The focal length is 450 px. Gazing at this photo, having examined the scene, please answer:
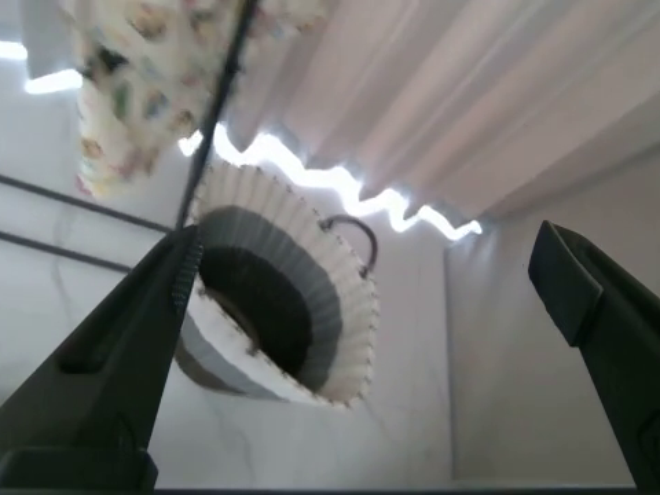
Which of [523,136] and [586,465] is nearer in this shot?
[586,465]

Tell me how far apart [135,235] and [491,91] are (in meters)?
1.013

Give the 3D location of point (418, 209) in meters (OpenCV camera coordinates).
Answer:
(0.328, -0.140, 1.632)

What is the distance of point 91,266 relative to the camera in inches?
43.70

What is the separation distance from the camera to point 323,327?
1092 millimetres

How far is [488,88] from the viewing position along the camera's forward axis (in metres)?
1.149

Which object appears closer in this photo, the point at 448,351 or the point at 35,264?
the point at 35,264

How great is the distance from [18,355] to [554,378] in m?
1.308

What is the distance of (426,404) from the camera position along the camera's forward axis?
4.557ft

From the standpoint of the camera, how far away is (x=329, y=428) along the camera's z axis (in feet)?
4.023

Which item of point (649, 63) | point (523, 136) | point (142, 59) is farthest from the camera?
point (523, 136)

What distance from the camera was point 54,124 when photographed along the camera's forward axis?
1.190m

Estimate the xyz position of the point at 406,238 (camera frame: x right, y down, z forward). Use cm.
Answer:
(27.3, -3.3, 157.9)

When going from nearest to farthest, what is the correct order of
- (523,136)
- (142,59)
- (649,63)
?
(142,59)
(649,63)
(523,136)

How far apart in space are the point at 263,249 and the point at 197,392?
395 millimetres

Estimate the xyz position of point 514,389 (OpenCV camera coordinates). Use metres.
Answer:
(0.529, 0.406, 1.256)

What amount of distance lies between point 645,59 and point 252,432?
1.303 m

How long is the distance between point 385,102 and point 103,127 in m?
0.903

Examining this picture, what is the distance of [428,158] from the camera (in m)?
1.422

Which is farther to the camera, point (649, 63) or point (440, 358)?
point (440, 358)

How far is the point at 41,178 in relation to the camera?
1131mm

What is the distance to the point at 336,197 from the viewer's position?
59.70 inches

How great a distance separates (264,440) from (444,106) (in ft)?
3.322
